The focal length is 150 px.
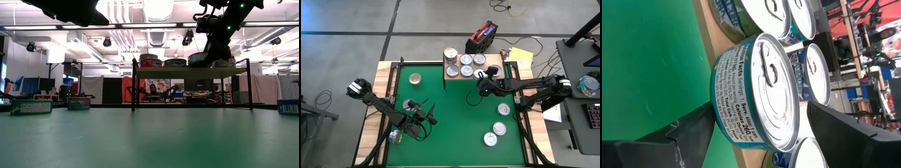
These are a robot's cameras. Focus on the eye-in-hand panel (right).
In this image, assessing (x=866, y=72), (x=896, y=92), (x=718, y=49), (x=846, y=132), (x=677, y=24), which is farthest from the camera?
(x=866, y=72)

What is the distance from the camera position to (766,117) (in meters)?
0.098

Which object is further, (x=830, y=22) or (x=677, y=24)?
(x=830, y=22)

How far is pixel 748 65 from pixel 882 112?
3.027m

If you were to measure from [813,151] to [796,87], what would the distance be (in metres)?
0.070

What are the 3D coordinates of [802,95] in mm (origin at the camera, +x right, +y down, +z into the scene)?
(63, 15, 185)

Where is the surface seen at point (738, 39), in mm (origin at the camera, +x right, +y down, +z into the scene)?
(-11, -39, 136)

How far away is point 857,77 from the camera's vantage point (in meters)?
2.331

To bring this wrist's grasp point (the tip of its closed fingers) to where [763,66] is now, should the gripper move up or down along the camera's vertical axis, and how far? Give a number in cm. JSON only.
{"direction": "up", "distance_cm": 3.0}

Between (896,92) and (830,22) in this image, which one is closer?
(896,92)

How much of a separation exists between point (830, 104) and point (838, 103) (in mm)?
545

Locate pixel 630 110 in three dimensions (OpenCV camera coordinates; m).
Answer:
(-0.154, 0.035, 0.191)

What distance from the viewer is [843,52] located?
253.7cm

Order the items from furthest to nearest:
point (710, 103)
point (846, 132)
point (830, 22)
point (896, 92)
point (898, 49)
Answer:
point (898, 49)
point (830, 22)
point (896, 92)
point (710, 103)
point (846, 132)

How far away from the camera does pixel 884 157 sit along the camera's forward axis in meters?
0.053

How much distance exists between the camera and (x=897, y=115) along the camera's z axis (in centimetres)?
218.3

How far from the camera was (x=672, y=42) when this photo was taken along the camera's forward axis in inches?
9.73

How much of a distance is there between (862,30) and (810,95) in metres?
3.222

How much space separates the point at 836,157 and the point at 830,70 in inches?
93.49

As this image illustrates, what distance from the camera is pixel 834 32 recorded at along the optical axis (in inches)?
113.55

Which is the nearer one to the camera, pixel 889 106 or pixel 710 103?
pixel 710 103

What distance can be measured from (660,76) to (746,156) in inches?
6.98

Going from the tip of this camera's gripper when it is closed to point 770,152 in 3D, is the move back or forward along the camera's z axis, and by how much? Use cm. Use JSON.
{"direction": "forward", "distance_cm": 3.5}

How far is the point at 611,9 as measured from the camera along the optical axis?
19.5 cm

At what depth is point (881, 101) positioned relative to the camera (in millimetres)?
2269

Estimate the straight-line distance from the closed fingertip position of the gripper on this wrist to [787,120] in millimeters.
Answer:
24

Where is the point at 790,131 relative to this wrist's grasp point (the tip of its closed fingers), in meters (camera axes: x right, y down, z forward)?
(0.021, 0.020, 0.011)
